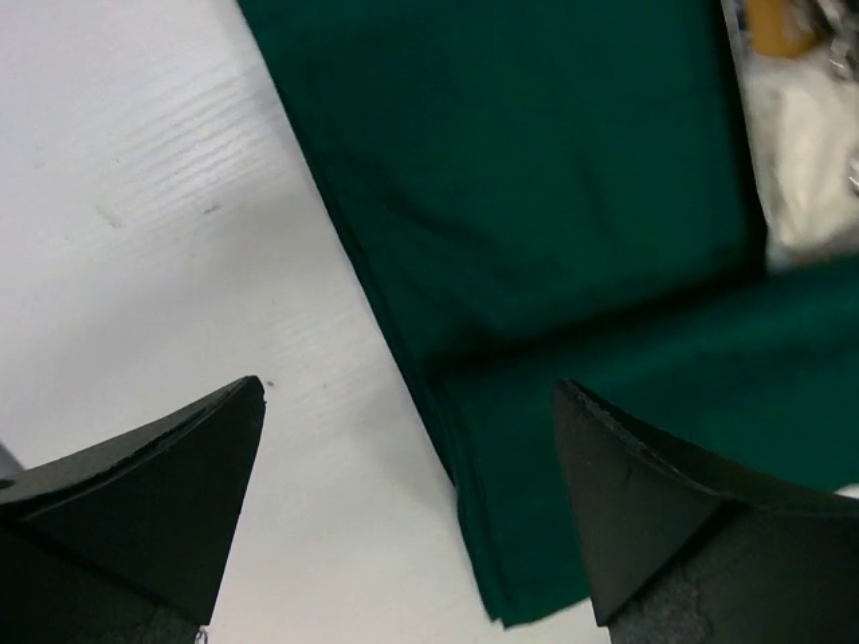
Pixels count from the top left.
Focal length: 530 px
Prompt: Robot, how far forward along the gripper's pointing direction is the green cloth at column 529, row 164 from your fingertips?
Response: ~13.8 centimetres

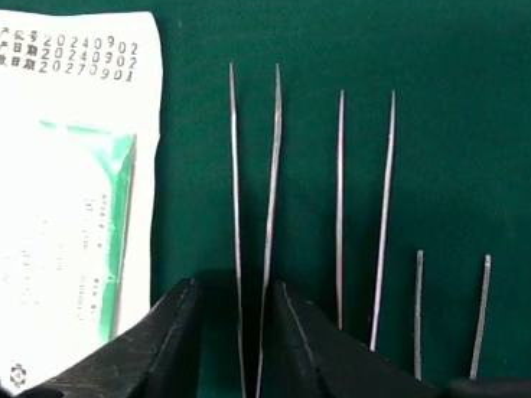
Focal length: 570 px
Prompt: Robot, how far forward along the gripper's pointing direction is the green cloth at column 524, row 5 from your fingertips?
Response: ~4.0 centimetres

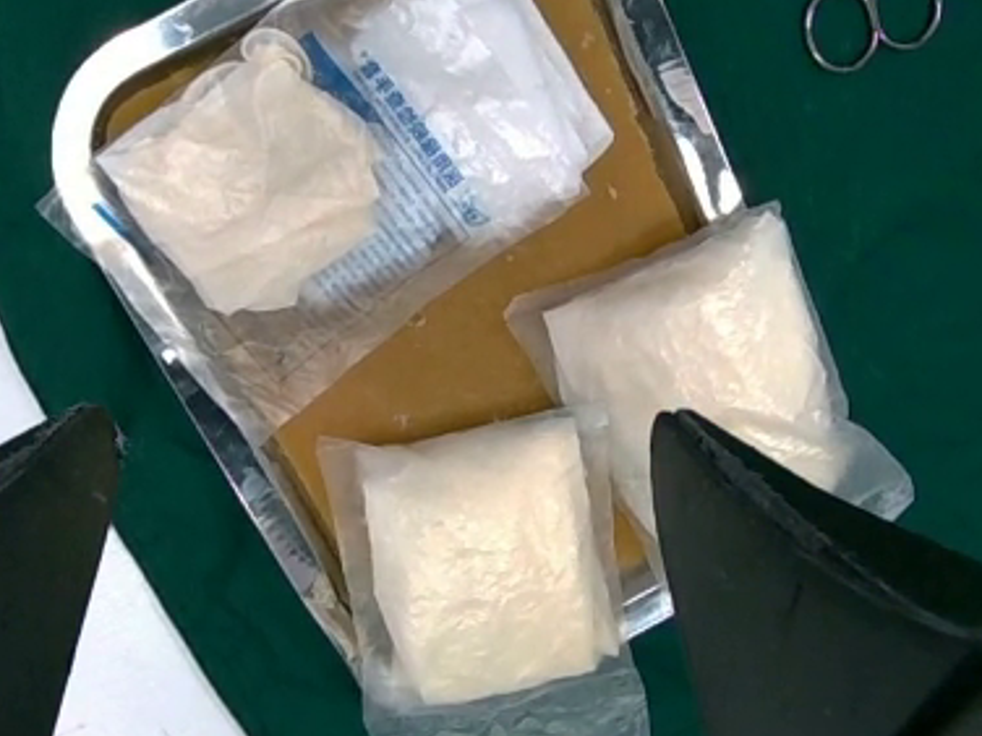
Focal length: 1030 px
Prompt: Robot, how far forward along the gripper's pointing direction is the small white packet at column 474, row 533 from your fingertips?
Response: ~7.6 centimetres

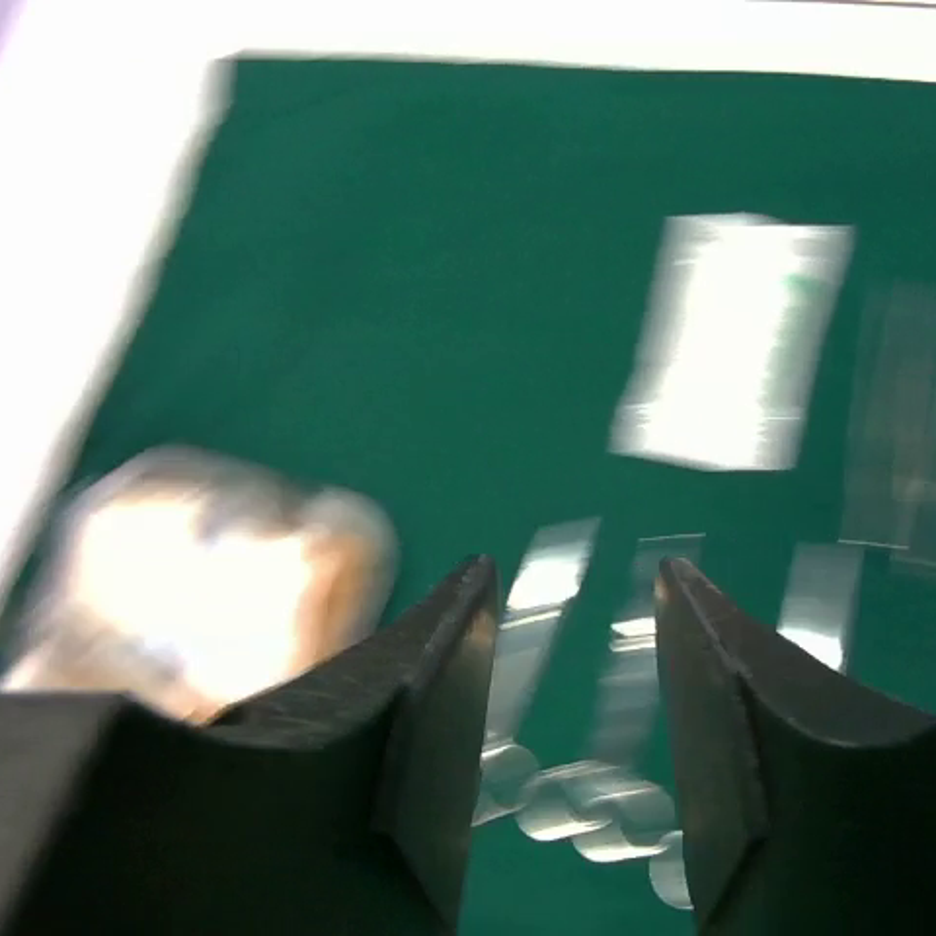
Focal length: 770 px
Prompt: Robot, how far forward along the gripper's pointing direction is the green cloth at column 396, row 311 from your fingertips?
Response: ~25.7 centimetres

